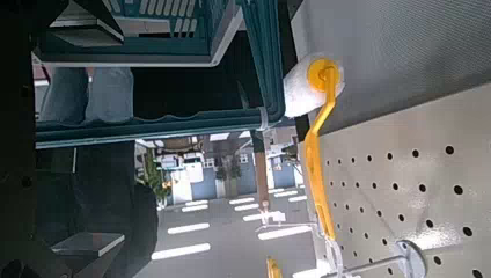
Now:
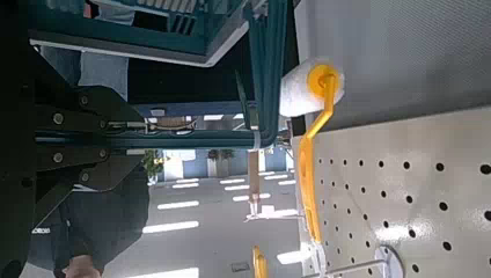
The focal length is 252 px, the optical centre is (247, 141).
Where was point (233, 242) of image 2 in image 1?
[246, 263]
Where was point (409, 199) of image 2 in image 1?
[422, 188]
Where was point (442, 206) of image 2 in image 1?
[457, 190]
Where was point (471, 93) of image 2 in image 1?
[472, 75]
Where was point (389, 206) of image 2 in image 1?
[402, 198]
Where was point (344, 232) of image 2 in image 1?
[359, 233]
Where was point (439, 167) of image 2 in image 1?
[449, 150]
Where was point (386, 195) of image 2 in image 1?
[398, 187]
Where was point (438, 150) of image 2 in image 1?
[445, 133]
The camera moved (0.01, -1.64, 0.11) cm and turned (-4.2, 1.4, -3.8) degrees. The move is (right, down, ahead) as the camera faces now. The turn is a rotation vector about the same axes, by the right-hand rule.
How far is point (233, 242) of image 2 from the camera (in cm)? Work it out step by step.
Same point in image 1: (246, 263)
Lens distortion: small
Without the rotation = (246, 263) rotated by (4.2, -1.4, 3.8) degrees = (233, 241)
Shift in y = 241 − 242 = -1 px, too small to triangulate
Estimated depth ≈ 360.5 cm
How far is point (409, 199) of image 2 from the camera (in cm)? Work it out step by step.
Same point in image 1: (422, 188)
Lens distortion: small
Without the rotation = (422, 188) rotated by (4.2, -1.4, 3.8) degrees = (408, 179)
Shift in y = 179 − 199 = -20 px
Pixels from centre = 179 − 141 = 38 px
Depth = (focal length × move down − pixels from centre × move ahead) ÷ shift = (252 × (-1.64) − 38 × 0.11) ÷ (-20) = (-413.28 − 4.18) ÷ (-20) = -417.46 ÷ (-20) = 20.9 cm
